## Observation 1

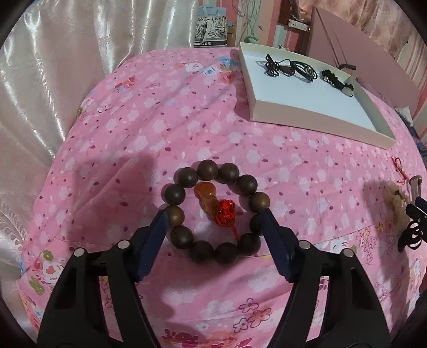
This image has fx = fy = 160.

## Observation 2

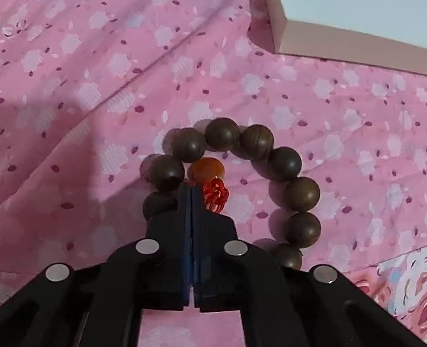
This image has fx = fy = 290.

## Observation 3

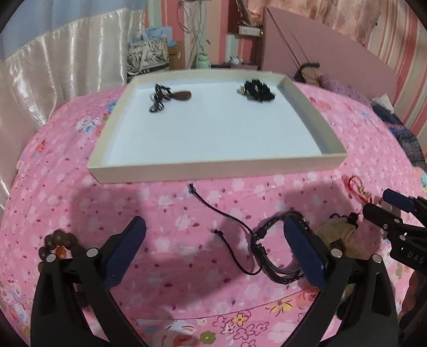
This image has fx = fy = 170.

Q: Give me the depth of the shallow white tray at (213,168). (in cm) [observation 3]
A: 18 cm.
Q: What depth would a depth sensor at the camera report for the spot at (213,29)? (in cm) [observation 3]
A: 85 cm.
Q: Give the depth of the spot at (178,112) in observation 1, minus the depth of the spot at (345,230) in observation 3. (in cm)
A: 6 cm.
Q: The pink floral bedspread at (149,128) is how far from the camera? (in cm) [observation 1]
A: 17 cm.
